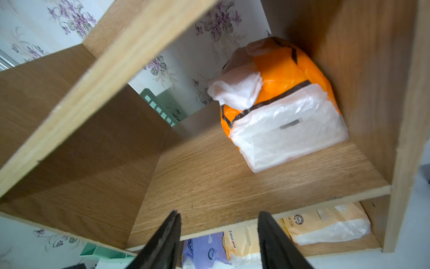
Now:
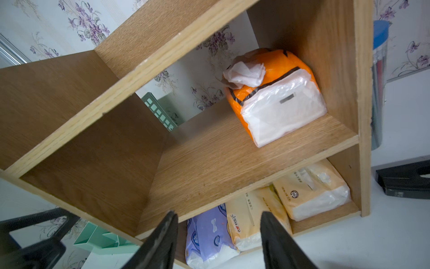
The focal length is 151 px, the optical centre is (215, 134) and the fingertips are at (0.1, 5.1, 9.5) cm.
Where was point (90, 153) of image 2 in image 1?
[75, 166]
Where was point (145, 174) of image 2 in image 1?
[140, 179]
